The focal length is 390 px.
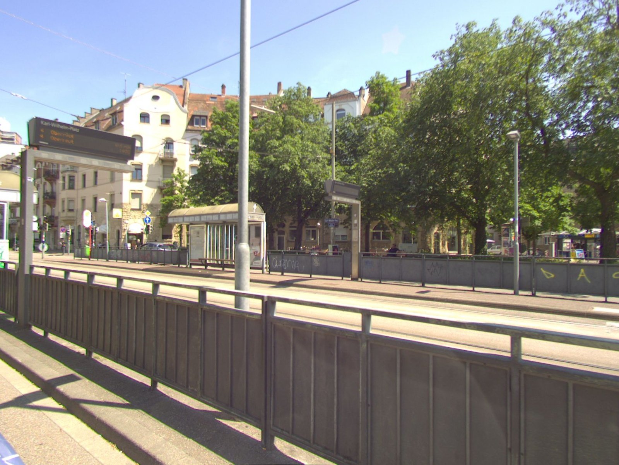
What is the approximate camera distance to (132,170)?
6.92 m

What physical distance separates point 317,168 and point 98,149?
777 inches

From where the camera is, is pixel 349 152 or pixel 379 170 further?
pixel 349 152

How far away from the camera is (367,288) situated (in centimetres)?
1135

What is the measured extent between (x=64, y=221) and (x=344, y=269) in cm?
5339

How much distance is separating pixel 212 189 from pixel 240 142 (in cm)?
3175

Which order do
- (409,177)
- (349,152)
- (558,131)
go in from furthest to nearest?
(349,152) > (409,177) > (558,131)

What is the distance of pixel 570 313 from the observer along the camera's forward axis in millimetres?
8048

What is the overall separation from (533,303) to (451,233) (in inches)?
1423

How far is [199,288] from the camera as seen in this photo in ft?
40.6

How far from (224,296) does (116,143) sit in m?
5.16

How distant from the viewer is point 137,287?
40.4 feet

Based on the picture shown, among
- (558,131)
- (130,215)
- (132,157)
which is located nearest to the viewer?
(132,157)

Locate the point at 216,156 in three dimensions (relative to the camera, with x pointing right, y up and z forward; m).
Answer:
(-7.83, 6.23, 32.11)

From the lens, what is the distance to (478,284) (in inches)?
431

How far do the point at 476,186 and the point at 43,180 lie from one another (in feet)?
207

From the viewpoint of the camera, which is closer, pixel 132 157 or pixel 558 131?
pixel 132 157

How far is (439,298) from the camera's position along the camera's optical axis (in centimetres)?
964

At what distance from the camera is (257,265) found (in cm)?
1601

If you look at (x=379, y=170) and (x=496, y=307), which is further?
(x=379, y=170)

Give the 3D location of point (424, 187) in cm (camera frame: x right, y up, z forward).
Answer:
(571, 217, 1972)

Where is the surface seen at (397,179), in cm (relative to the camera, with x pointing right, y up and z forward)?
(476, 282, 2149)

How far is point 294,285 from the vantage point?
12450mm
